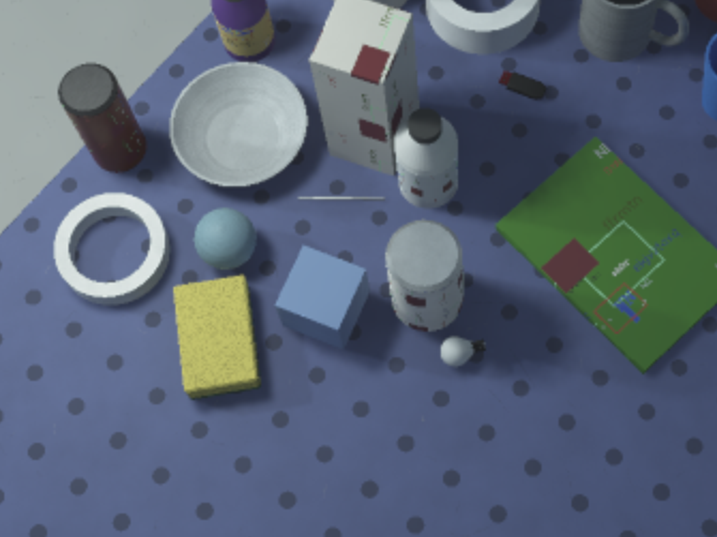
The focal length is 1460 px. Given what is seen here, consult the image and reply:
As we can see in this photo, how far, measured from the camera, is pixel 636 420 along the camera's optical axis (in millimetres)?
1308

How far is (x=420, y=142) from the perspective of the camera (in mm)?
1280

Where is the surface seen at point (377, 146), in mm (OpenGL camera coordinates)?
(18, 113, -1349)

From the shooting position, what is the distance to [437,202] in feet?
4.522

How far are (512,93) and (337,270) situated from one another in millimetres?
269

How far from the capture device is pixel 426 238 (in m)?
1.250

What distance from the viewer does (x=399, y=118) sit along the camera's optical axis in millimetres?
1331

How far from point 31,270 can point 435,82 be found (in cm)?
42.6

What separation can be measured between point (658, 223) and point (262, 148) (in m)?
0.387

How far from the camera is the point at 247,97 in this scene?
4.705ft

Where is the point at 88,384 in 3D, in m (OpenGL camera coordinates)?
(-0.244, -0.104, -1.356)

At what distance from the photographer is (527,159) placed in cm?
140.0

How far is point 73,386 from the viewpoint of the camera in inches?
53.41

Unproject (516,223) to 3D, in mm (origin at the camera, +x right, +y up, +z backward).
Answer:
(149, 42, -1367)

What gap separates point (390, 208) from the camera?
1393 millimetres
